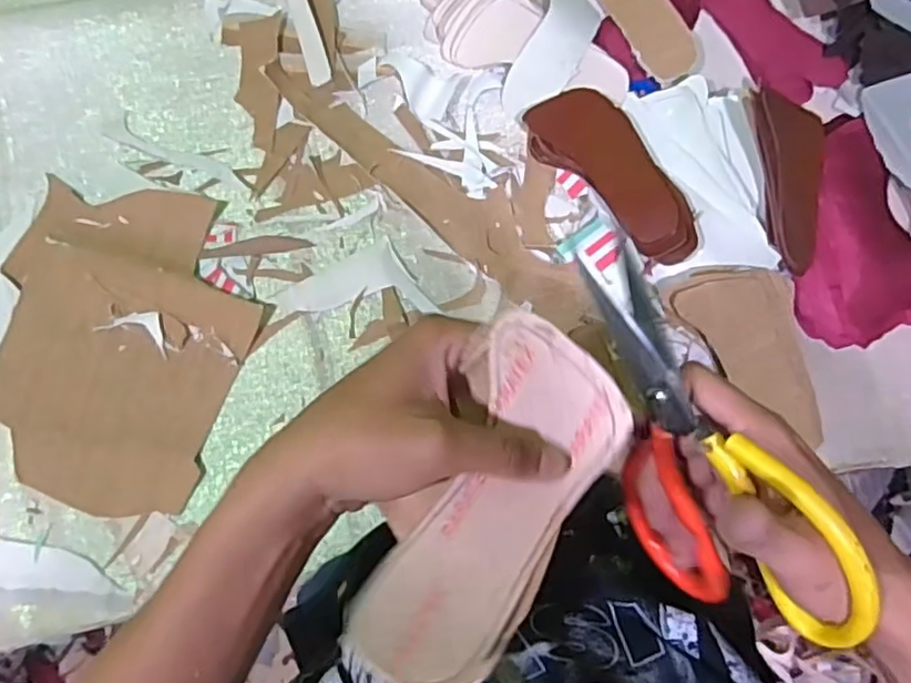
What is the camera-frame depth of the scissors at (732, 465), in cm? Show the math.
Opposite edges: (576, 261), (867, 641)
Physical span parallel to the image plane: about 22.0 cm
Span in pixels = sqrt((867 - 576)^2 + (641 - 261)^2) = 479 px
Focal length: about 700 px
Depth = focal length * physical span / span in pixels = 700 * 22.0 / 479 = 32.2 cm
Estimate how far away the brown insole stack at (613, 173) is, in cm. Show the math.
Opposite edges: (534, 106), (696, 250)
Physical span parallel to the image plane: about 20.8 cm
Span in pixels = sqrt((696 - 534)^2 + (250 - 106)^2) = 217 px
Depth = focal length * physical span / span in pixels = 700 * 20.8 / 217 = 67.1 cm
